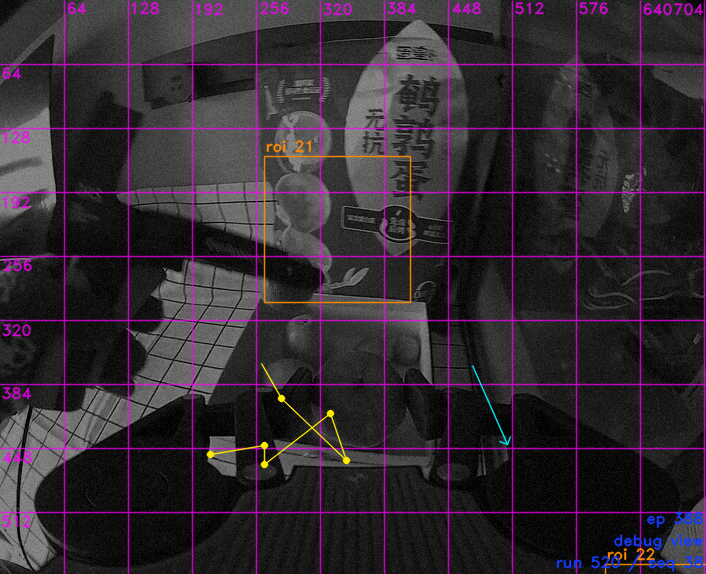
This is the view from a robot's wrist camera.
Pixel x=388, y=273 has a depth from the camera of 0.367 meters.
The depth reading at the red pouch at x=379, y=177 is 0.314 meters.
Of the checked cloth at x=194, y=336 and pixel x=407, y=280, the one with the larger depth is the checked cloth at x=194, y=336.
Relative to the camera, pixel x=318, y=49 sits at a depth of 0.280 meters.
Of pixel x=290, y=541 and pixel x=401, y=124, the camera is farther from pixel x=401, y=124.
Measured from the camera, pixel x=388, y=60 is 0.260 meters away.
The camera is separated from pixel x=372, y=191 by 0.325 meters.
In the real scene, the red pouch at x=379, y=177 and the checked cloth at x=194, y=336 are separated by 0.327 meters, point to point.
